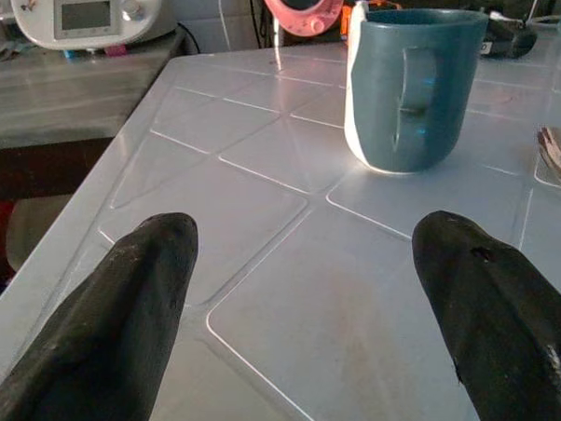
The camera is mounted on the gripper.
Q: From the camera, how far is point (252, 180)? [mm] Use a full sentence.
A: Relative to the camera, point (252, 180) sits at a depth of 257 millimeters.
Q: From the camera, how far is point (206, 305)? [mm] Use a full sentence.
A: Relative to the camera, point (206, 305) sits at a depth of 168 millimeters.
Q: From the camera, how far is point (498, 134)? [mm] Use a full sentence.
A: Relative to the camera, point (498, 134) sits at a depth of 291 millimeters.
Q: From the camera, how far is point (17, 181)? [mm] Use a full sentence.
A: Relative to the camera, point (17, 181) sits at a depth of 419 millimeters.
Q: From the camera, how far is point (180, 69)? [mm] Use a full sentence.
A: Relative to the camera, point (180, 69) sits at a depth of 558 millimeters.
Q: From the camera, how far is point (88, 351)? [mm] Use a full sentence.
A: Relative to the camera, point (88, 351) sits at a depth of 57 millimeters.
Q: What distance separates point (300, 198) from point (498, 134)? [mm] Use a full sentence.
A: Measured point to point, point (300, 198) and point (498, 134) are 175 millimeters apart.
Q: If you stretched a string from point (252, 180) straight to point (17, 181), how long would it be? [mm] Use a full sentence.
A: Between point (252, 180) and point (17, 181), the distance is 317 millimeters.
